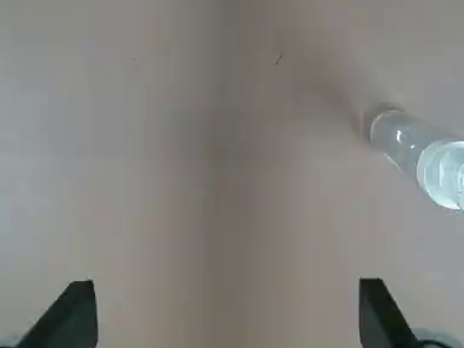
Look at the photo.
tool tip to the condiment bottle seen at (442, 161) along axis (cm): 23.3
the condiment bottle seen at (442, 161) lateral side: right
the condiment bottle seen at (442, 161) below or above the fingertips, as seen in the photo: above
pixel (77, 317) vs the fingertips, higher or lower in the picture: lower
